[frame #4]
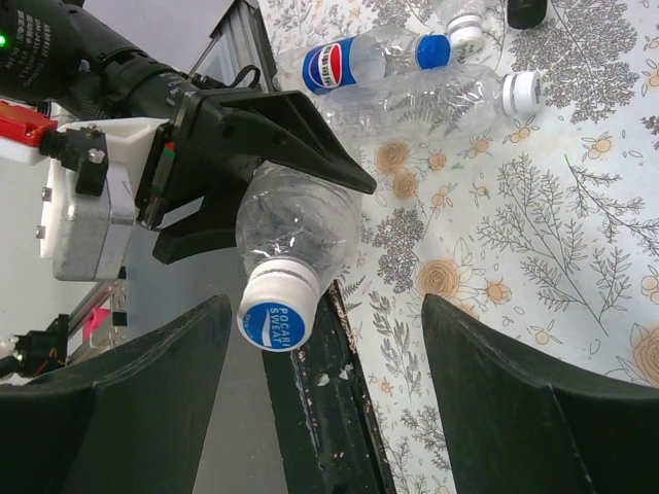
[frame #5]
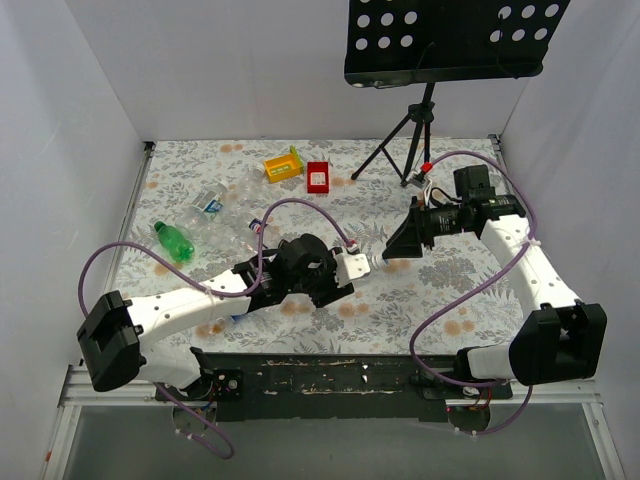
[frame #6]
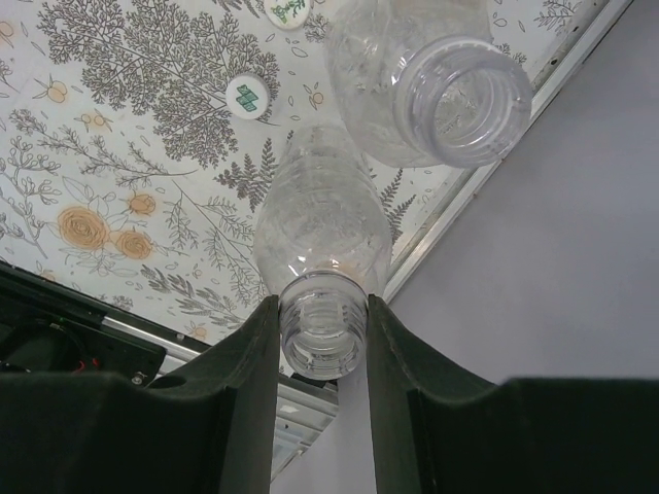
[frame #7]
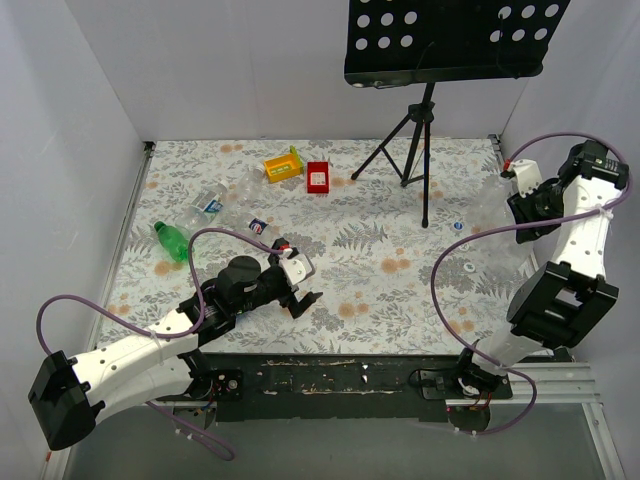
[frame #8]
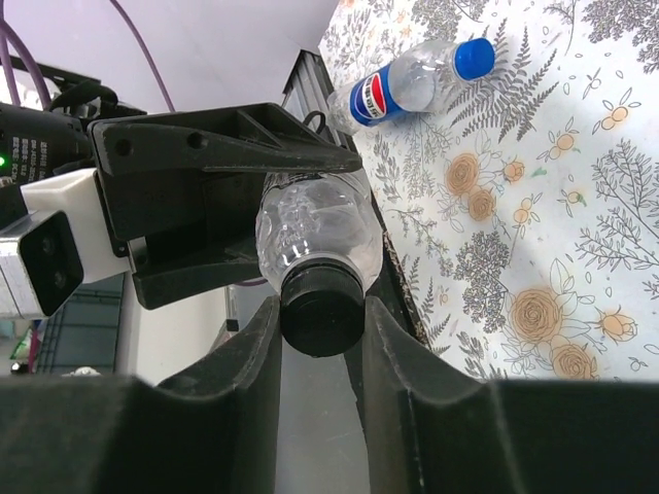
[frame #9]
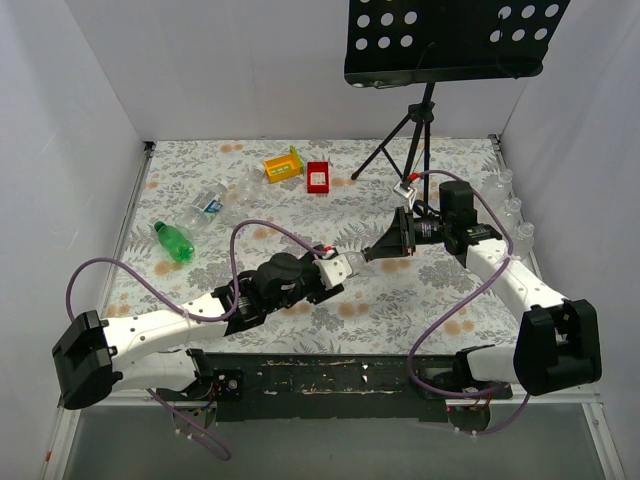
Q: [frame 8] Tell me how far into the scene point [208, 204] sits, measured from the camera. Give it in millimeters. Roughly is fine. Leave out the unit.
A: 238
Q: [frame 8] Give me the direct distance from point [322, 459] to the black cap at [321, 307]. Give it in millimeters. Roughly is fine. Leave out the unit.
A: 464
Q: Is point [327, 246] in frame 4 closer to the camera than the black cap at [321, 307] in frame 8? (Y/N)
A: N.
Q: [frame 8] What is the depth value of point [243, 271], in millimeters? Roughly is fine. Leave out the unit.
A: 228
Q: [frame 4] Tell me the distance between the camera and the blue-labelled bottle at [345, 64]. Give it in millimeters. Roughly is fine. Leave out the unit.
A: 424
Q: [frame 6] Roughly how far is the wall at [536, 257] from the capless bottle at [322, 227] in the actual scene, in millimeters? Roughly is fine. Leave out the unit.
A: 194
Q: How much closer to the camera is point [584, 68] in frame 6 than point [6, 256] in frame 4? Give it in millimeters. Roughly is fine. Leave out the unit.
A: 676
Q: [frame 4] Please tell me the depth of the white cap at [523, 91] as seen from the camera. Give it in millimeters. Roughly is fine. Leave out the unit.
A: 299
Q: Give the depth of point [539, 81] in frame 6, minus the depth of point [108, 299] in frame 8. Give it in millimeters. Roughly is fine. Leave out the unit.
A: -2072
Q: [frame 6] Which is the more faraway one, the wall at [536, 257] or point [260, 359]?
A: wall at [536, 257]
